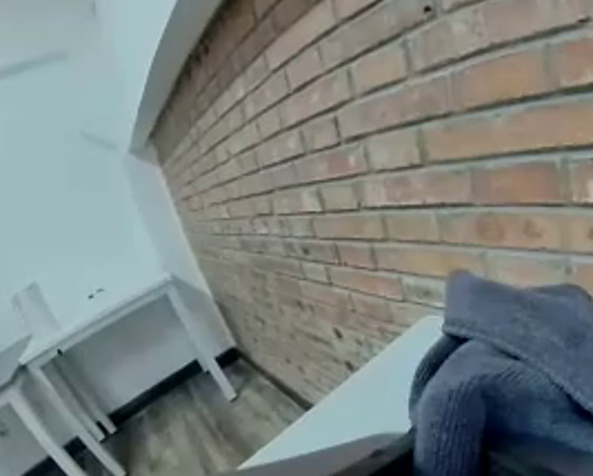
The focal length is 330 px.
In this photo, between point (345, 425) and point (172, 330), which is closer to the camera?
point (345, 425)

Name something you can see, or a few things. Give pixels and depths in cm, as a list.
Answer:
- cloth [534,361]: 7.8 cm

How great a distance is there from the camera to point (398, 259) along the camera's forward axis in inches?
21.79

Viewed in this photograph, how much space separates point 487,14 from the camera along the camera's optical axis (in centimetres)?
28.8

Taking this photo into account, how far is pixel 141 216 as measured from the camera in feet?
7.005

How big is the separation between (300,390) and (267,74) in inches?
50.37

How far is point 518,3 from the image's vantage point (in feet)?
0.832

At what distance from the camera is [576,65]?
8.80 inches

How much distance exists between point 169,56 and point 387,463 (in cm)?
112.0

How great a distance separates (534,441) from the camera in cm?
6.9

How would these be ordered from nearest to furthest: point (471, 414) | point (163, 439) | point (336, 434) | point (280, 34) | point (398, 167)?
1. point (471, 414)
2. point (336, 434)
3. point (398, 167)
4. point (280, 34)
5. point (163, 439)

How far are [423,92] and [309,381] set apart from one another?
1.182 m

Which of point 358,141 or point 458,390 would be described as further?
point 358,141

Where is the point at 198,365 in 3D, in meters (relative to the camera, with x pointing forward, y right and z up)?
(2.360, -0.708, -0.848)

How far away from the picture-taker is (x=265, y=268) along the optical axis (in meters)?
1.154

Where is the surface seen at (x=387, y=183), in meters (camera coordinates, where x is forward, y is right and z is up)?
(0.513, 0.137, 0.087)

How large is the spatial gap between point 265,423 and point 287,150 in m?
1.376

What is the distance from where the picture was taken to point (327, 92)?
56.8 cm
